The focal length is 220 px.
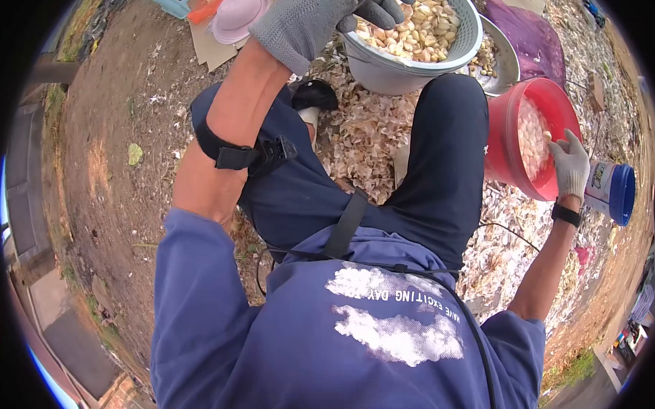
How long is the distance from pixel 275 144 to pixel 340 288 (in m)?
0.180

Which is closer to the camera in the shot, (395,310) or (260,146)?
(395,310)

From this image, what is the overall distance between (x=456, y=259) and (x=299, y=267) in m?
0.301

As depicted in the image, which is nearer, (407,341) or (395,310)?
(407,341)

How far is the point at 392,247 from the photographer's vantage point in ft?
1.077

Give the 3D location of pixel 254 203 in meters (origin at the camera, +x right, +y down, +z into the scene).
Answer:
(-0.113, -0.002, 0.331)

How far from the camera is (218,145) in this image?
0.182 metres

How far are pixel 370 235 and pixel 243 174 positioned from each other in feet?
0.731

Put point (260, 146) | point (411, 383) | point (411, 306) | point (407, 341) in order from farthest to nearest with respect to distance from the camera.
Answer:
1. point (260, 146)
2. point (411, 306)
3. point (407, 341)
4. point (411, 383)

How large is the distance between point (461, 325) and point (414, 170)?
10.47 inches

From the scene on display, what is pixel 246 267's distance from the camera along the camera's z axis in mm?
938

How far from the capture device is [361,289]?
232 mm

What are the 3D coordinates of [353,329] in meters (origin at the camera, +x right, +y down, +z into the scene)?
(0.023, 0.116, 0.180)

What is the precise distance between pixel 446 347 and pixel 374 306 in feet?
0.303

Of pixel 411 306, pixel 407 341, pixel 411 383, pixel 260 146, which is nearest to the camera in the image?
pixel 411 383

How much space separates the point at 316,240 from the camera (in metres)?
0.364

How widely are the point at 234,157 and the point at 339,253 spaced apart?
0.215 m

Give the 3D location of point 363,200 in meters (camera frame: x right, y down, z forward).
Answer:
(0.066, -0.007, 0.398)

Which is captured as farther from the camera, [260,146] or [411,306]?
[260,146]

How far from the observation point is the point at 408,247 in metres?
0.330

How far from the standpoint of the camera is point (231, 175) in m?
0.216

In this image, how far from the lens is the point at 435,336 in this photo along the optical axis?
168mm

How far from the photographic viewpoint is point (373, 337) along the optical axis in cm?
18.2
